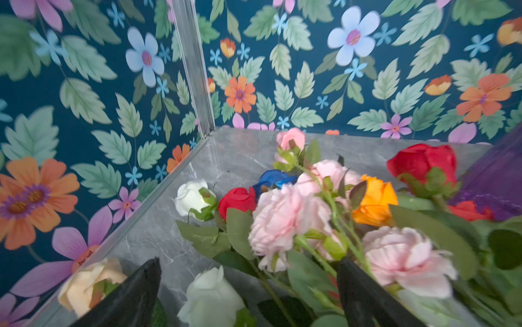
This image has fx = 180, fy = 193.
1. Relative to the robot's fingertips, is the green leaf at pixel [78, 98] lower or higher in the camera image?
In the camera image, the green leaf at pixel [78, 98] appears higher than the robot's fingertips.
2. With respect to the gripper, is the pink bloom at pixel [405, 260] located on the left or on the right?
The pink bloom at pixel [405, 260]? right.
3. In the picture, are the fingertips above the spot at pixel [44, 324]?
Yes.
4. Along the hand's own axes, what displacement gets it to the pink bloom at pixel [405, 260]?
You'd move 118 mm to the right, 33 mm down and 29 mm forward.
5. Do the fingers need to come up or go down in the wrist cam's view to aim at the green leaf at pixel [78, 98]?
It's up.
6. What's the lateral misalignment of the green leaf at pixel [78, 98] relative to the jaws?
234 mm to the left, more or less.
